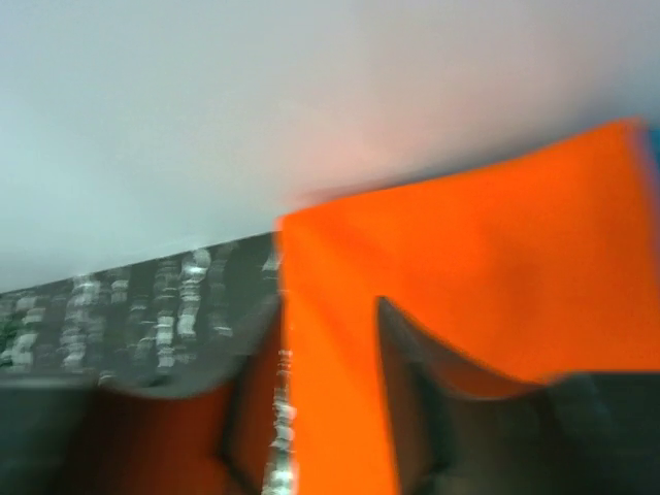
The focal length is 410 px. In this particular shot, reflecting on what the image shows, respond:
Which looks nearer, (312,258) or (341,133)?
(341,133)

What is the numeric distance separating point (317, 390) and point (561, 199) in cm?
17.5

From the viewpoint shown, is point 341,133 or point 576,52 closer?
point 576,52

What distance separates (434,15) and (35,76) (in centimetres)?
17.3

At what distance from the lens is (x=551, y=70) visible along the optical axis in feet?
0.572

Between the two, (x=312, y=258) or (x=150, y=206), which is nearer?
(x=312, y=258)

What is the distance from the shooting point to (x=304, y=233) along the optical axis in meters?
0.271

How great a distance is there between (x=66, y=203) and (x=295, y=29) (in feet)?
0.838

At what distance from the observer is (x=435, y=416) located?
61 millimetres

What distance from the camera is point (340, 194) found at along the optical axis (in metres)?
0.300

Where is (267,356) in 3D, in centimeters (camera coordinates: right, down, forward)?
(-1.7, 2.6, 10.2)

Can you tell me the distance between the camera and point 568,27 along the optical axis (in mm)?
153

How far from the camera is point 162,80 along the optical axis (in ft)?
0.592

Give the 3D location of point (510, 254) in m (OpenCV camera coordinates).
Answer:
(0.089, 0.001, 0.202)

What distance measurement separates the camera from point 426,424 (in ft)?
0.222

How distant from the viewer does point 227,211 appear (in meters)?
0.330

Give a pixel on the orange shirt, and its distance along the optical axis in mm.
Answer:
(465, 268), 212 mm

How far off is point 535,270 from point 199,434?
0.605ft
